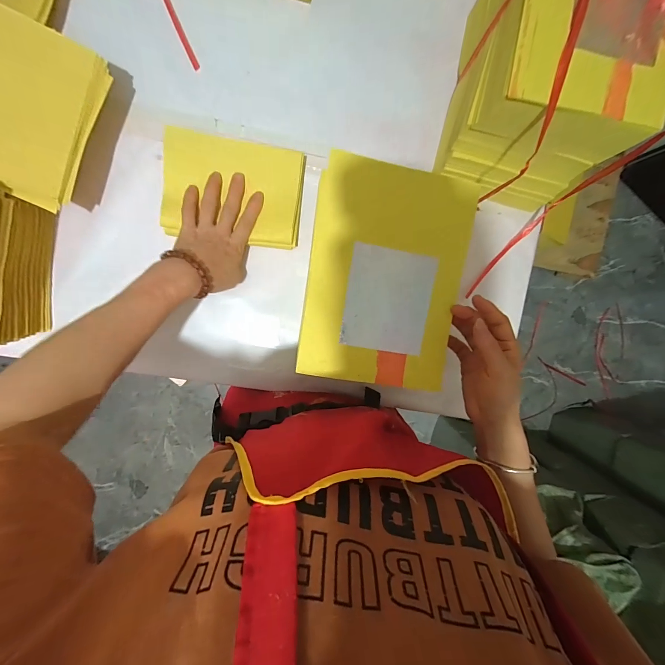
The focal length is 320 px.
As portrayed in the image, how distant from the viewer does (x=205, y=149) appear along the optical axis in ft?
1.256

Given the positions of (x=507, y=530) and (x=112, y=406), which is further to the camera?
(x=112, y=406)

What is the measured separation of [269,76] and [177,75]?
116mm

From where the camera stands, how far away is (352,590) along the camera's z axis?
0.157 meters

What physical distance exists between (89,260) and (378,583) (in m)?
0.468

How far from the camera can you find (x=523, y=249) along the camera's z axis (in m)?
0.463

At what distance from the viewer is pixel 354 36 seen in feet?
1.398

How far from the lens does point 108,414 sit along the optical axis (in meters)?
1.317

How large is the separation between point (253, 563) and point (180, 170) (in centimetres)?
40.7

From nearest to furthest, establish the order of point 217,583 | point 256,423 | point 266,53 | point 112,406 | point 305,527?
point 217,583 < point 305,527 < point 256,423 < point 266,53 < point 112,406

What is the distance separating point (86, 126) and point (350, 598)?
1.604 feet

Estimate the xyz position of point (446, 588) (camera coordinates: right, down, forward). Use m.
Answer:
(0.060, 0.134, 0.168)

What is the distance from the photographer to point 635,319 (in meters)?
1.488

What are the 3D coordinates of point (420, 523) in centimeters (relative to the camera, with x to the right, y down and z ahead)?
(5.4, 11.7, 19.6)

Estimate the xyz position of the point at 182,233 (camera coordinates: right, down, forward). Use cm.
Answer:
(-17.7, -11.7, 37.8)

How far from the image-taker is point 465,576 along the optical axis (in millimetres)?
174

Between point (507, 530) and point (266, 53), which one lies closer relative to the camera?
point (507, 530)

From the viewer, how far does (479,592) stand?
16.8 cm

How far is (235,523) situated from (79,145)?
417mm

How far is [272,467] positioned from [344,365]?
147 millimetres

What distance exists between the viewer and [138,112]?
40.3 cm

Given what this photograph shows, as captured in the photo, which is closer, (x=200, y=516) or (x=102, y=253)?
(x=200, y=516)

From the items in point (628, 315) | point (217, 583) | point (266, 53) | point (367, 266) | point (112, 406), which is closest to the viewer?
point (217, 583)
